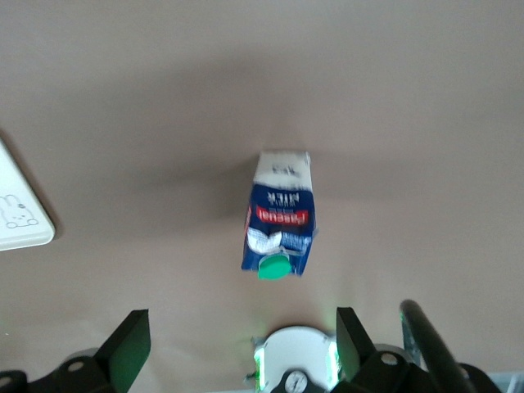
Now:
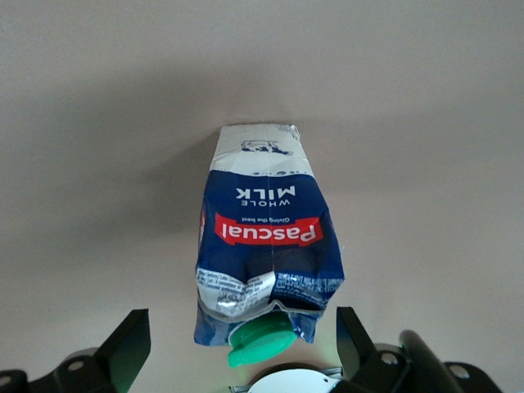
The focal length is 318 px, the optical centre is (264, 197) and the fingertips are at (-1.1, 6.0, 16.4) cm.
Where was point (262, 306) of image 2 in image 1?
[275, 248]
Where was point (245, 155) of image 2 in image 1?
[274, 173]
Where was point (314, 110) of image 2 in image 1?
[322, 144]
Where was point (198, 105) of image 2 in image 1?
[248, 137]
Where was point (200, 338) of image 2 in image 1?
[245, 265]
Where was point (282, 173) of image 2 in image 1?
[293, 188]
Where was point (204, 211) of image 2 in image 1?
[252, 204]
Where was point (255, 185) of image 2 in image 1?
[277, 191]
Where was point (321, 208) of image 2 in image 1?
[311, 207]
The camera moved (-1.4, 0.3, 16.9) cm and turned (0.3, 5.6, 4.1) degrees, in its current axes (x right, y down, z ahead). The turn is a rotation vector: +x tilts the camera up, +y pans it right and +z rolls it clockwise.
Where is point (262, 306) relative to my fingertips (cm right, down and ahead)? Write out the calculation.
Same point in image 1: (275, 248)
Lens distortion: small
Without the rotation = (275, 248) rotated by (-0.3, -5.6, -4.1) degrees = (248, 250)
Parallax in y = 250 - 306 = -56 px
Pixels from centre = 250 - 197 = 53 px
Depth = (focal length × move down - pixels from centre × move ahead) / parallax = (318 × 0.3 - 53 × 16.9) / (-56) = (95.4 - 895.7) / (-56) = -800.3 / (-56) = 14.3 cm
Right of the camera = (x - centre x) × depth / focal length = (262 - 264) × 14.3 / 318 = -0.1 cm
Down from the camera = (y - centre y) × depth / focal length = (306 - 197) × 14.3 / 318 = 4.9 cm
Offset = (right, down, depth) - fingertips = (-0.1, 4.9, 14.3) - (-1.1, 6.0, 16.4) = (1.0, -1.1, -2.1) cm
Would closing now pinch that exact spot? maybe
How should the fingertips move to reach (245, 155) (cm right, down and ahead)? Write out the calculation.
Same point in image 1: (274, 173)
Lens distortion: small
Without the rotation = (274, 173) rotated by (-0.3, -5.6, -4.1) degrees = (241, 175)
Parallax in y = 175 - 155 = 20 px
Pixels from centre = 175 - 197 = -22 px
Depth = (focal length × move down - pixels from centre × move ahead) / parallax = (318 × 0.3 - (-22) × 16.9) / 20 = (95.4 - (-371.8)) / 20 = 467.2 / 20 = 23.4 cm
Right of the camera = (x - centre x) × depth / focal length = (245 - 264) × 23.4 / 318 = -1.4 cm
Down from the camera = (y - centre y) × depth / focal length = (155 - 197) × 23.4 / 318 = -3.1 cm
Offset = (right, down, depth) - fingertips = (-1.4, -3.1, 23.4) - (-1.1, 6.0, 16.4) = (-0.3, -9.1, 7.0) cm
Would closing now pinch that exact spot? no
